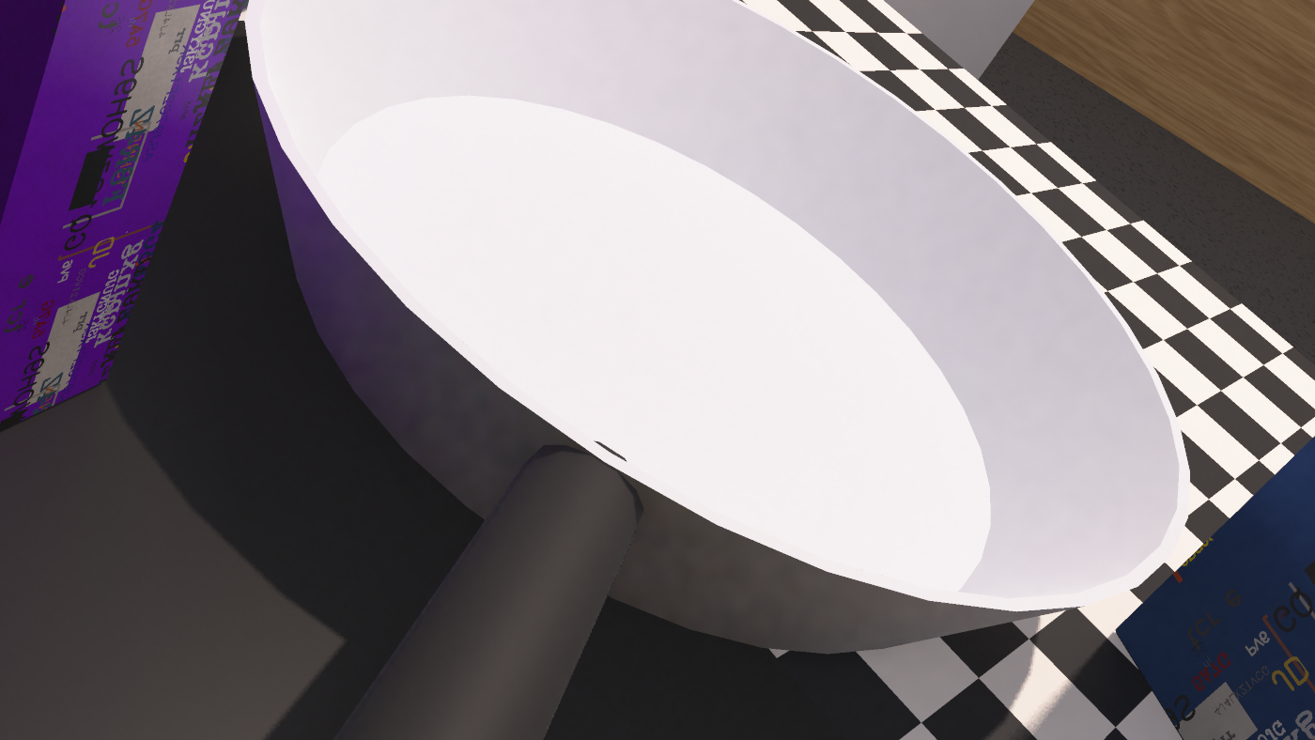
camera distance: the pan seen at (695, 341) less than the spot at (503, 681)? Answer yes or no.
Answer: No.
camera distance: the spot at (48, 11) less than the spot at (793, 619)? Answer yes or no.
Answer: Yes.
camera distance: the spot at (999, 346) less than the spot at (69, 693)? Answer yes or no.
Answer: No.
